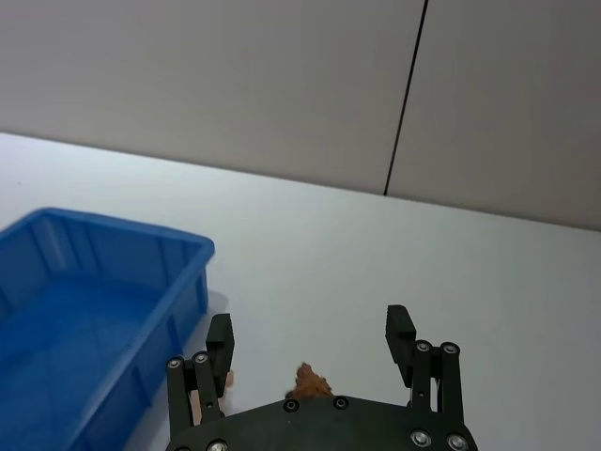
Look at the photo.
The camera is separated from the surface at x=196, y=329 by thirty-three centimetres.
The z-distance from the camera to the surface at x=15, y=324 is thirty-one centimetres.
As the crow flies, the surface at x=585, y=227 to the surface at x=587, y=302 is seventeen centimetres.
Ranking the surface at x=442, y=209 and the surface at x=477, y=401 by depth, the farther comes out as the surface at x=442, y=209.
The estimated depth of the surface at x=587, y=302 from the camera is thirty-eight centimetres.
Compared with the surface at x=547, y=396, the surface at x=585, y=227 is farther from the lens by twenty-one centimetres.
